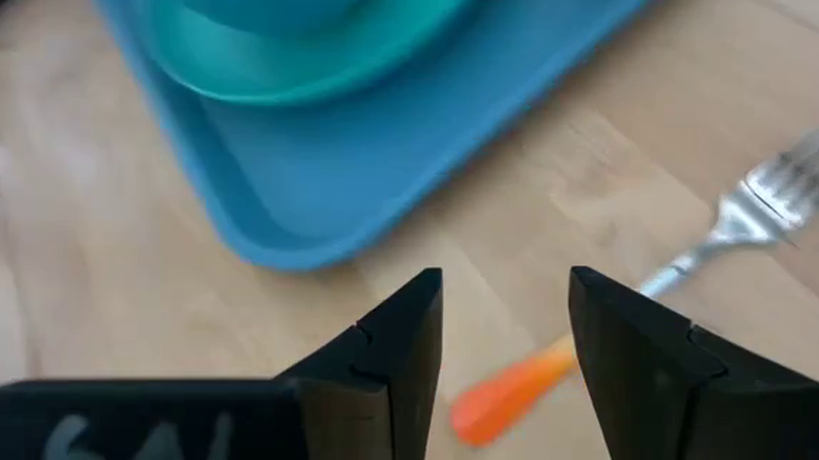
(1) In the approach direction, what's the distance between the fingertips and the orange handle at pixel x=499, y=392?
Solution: 57 millimetres
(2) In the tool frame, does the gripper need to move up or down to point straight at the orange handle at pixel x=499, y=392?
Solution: down
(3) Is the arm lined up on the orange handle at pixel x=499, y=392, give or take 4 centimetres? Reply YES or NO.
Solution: NO
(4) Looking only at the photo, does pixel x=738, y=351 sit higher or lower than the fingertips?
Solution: lower
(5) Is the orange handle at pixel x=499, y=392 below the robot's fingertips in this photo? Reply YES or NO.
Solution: YES
